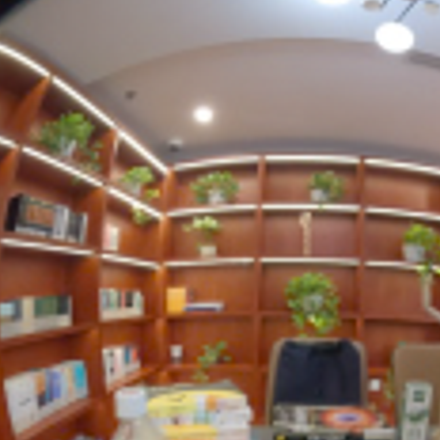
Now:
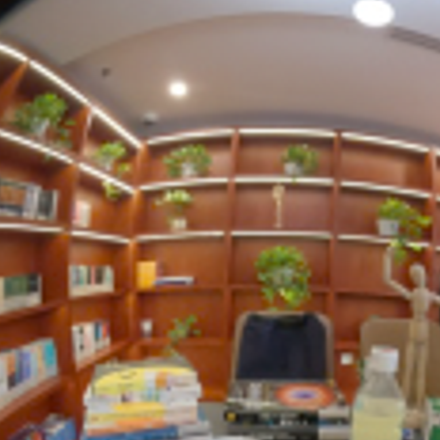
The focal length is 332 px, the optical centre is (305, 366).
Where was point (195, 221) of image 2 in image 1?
[224, 248]
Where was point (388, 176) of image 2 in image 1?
[412, 201]
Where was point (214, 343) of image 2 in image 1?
[245, 369]
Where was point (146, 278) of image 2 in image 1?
[175, 304]
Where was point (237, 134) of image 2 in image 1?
[263, 161]
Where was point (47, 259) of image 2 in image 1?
[77, 282]
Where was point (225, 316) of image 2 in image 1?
[255, 343]
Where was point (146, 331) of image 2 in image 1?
[175, 357]
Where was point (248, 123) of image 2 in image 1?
[274, 150]
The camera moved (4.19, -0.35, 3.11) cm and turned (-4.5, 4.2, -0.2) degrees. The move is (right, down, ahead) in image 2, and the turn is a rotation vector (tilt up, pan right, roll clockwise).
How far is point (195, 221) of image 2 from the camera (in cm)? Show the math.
In image 1: (224, 248)
Lens distortion: too large to triangulate
Estimated depth ≈ 240.6 cm
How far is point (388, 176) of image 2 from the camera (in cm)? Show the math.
In image 1: (412, 201)
Lens distortion: too large to triangulate
Estimated depth ≈ 239.5 cm
